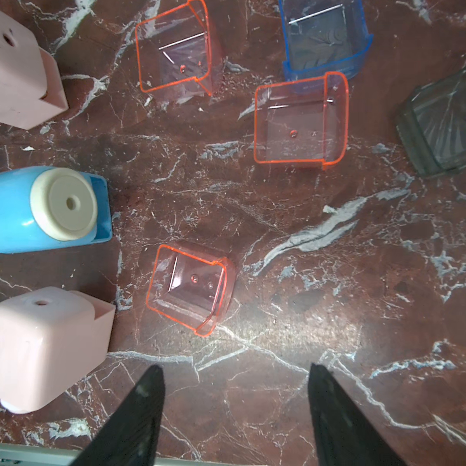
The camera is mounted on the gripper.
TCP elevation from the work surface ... 125 mm
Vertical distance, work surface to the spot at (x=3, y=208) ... 84 mm
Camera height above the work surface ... 216 mm
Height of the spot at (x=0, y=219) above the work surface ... 84 mm
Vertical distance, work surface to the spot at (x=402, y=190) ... 0 mm
